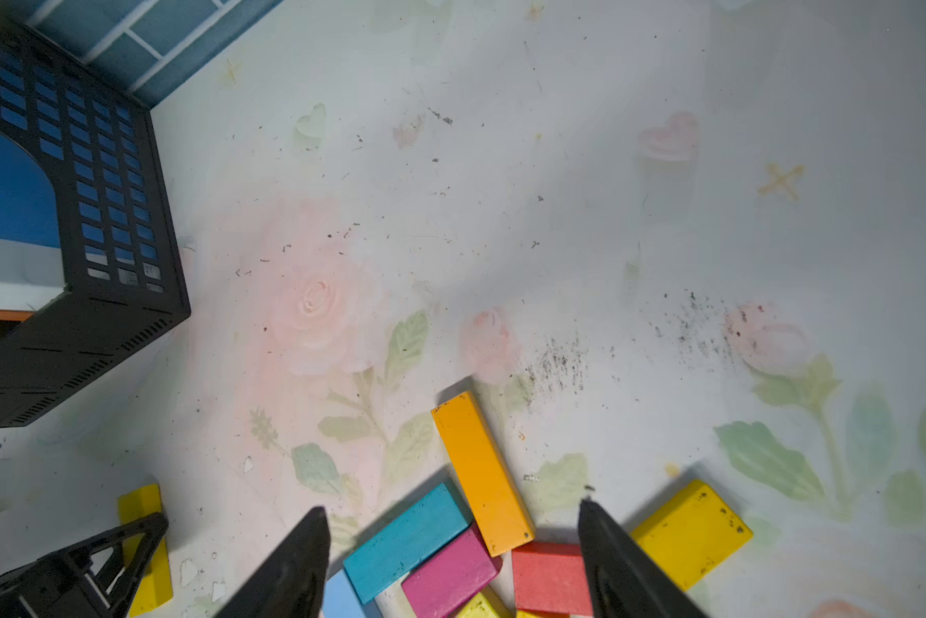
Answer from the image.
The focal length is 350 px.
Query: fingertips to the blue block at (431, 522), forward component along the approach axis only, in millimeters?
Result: Approximately 84 millimetres.
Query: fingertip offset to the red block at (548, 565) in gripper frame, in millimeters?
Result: 61 millimetres right, then 123 millimetres down, then 59 millimetres forward.
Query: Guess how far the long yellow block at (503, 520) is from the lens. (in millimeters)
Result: Approximately 212 millimetres.
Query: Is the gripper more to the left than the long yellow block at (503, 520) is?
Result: Yes.
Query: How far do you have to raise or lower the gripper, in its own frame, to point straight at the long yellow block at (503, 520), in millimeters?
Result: 110 millimetres down.
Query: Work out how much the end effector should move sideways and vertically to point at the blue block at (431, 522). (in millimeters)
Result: 8 millimetres left, then 124 millimetres down.
